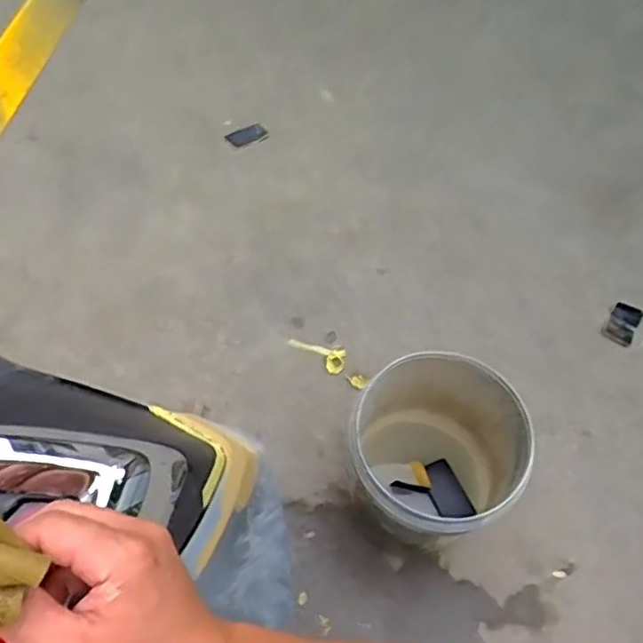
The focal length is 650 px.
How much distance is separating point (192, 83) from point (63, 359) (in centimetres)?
102.6

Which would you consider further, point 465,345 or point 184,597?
point 465,345

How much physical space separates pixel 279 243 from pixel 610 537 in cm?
103.7

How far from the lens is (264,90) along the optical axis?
6.031ft

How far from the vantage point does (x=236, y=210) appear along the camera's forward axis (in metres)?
1.72

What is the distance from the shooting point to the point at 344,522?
1329mm

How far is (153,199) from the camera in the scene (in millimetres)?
1701

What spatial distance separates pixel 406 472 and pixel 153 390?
1.756 ft

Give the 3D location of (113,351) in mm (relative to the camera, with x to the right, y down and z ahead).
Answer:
(-499, 71, 1559)

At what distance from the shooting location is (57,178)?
5.433ft

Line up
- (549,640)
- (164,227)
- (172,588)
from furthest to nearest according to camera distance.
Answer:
(164,227)
(549,640)
(172,588)

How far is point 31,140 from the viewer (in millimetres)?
1589

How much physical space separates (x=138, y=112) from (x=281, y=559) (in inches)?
61.02

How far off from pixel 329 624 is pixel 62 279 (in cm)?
100.0

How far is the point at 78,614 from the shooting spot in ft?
0.93

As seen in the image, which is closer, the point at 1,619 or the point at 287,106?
the point at 1,619

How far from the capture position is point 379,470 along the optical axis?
132.0 cm

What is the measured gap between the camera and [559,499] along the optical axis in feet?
4.58

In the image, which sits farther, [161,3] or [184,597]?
[161,3]

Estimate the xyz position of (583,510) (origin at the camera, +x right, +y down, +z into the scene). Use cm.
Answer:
(57.4, 41.3, 142.3)

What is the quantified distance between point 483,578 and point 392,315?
0.65m

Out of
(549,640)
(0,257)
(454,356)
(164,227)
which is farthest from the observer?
(164,227)

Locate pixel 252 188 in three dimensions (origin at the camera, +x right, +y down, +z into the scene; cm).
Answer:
(-18.1, -34.9, 170.8)
